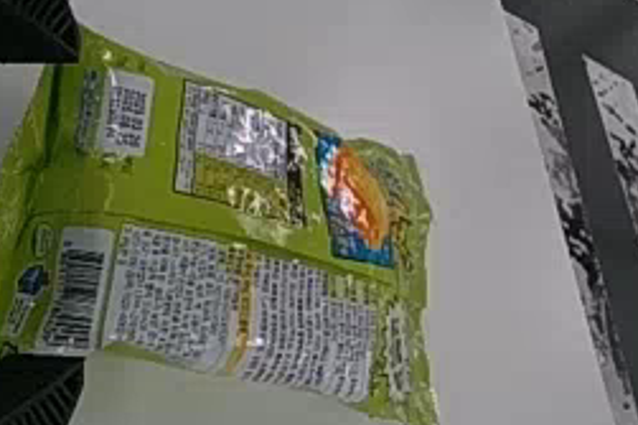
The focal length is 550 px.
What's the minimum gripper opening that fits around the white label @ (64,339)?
I'd put it at 1.6cm.
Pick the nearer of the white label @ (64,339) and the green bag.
The nearer one is the white label.
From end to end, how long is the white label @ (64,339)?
That's around 4.4cm.
